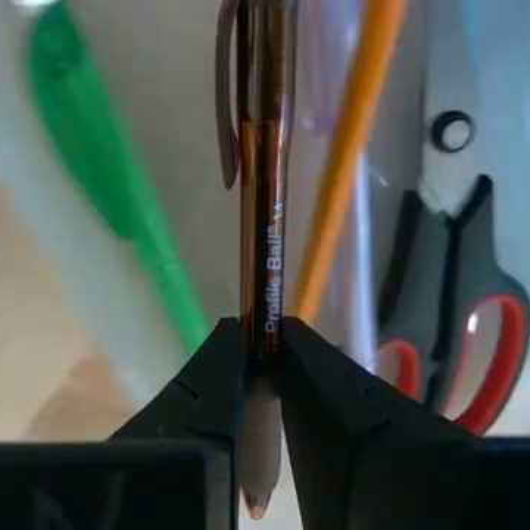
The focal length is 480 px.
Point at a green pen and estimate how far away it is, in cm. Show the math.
Location: (97, 152)
Opposite edges: (87, 195), (144, 168)
Size in the image = √((144 - 87)² + (195 - 168)²) = 63 px
Actual size ≈ 1.5 cm
Depth = focal length × actual size / size in the image = 480 × 1.5 / 63 = 11.4 cm
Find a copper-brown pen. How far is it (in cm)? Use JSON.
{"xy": [253, 155], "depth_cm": 8.6}
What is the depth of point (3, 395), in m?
0.14
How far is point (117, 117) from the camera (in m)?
0.11
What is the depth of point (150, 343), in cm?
14.6
